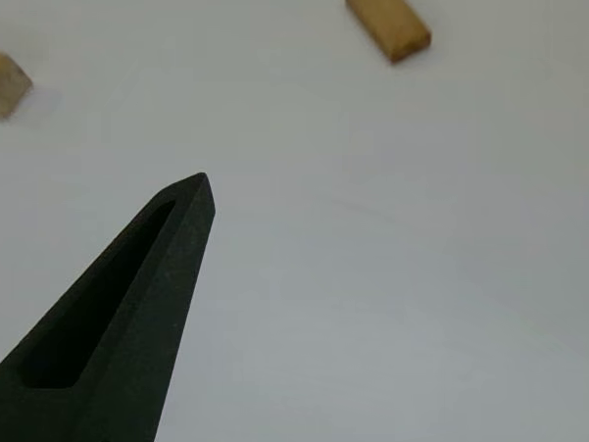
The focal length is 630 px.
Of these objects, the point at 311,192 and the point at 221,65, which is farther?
the point at 221,65

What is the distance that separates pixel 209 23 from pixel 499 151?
190 millimetres

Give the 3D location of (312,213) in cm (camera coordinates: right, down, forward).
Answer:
(1.0, -0.4, 33.0)

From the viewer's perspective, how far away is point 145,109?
0.37 m

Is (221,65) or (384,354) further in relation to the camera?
(221,65)

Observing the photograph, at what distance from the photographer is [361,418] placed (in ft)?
0.94

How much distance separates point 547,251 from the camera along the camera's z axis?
30.3 centimetres

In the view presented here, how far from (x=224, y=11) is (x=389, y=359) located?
23.2 centimetres

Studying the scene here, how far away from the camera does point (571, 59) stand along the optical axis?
0.35 metres

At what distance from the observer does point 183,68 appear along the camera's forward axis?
14.94 inches

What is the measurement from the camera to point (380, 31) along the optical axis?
356mm

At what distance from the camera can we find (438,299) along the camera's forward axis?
0.30m

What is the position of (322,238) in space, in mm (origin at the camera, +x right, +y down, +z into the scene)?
(16, 9, 324)

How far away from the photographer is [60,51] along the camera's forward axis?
0.40 metres

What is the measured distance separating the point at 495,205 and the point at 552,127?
0.192 feet

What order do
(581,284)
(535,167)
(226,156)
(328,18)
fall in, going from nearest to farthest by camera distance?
(581,284) → (535,167) → (226,156) → (328,18)

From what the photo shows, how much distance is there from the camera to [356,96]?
35.6 centimetres

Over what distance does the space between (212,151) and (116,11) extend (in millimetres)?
121

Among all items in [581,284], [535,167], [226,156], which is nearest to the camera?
[581,284]

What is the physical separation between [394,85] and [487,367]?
165 millimetres

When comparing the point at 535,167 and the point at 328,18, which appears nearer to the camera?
the point at 535,167

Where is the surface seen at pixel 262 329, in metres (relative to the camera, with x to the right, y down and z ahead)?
(-0.014, 0.052, 0.309)

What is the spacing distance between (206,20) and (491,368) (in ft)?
0.85
